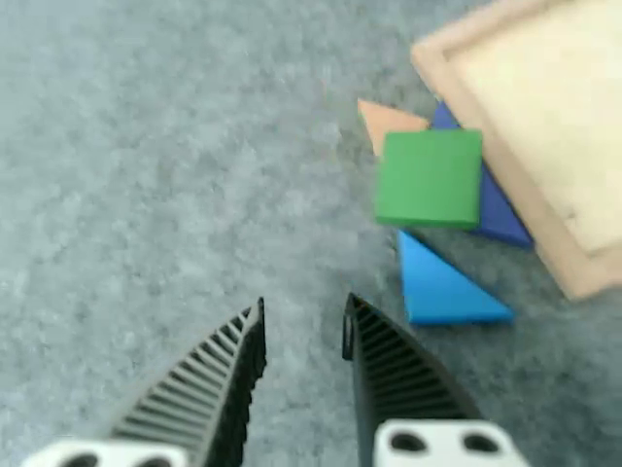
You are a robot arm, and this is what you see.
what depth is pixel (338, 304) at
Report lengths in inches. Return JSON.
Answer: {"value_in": 6.4}
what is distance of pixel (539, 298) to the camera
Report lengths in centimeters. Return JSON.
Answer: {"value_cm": 14.0}
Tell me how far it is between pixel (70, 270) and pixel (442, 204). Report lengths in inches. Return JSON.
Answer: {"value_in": 6.6}
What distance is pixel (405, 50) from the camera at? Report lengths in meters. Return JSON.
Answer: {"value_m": 0.190}
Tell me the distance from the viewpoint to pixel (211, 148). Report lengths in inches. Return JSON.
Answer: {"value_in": 8.0}
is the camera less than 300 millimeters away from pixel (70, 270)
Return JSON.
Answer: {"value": true}
